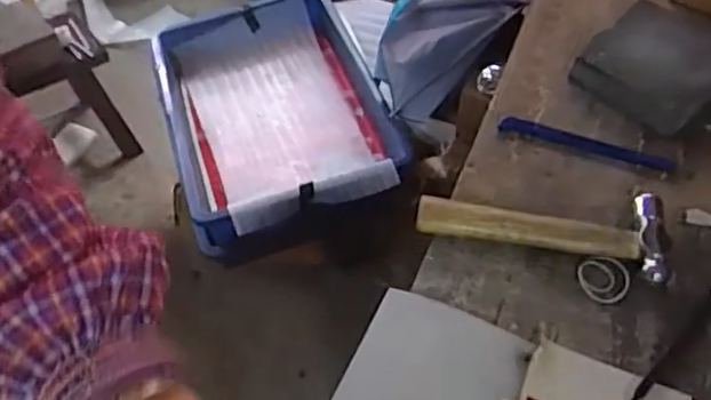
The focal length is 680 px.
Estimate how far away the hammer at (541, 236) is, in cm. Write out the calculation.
Opposite edges: (420, 196), (664, 251)
True size across the view ~ 16.0 cm
Apparent size = sqrt((664 - 420)**2 + (251 - 196)**2) = 250 px
Depth = focal length * true size / apparent size = 680 * 16.0 / 250 = 43.5 cm
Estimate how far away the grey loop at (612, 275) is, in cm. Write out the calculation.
Opposite edges: (577, 280), (631, 280)
True size across the view ~ 3.3 cm
Apparent size = 631 - 577 = 54 px
Depth = focal length * true size / apparent size = 680 * 3.3 / 54 = 41.6 cm
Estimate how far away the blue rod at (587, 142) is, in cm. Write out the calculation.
Opposite edges: (499, 122), (676, 165)
True size across the view ~ 13.0 cm
Apparent size = sqrt((676 - 499)**2 + (165 - 122)**2) = 182 px
Depth = focal length * true size / apparent size = 680 * 13.0 / 182 = 48.6 cm
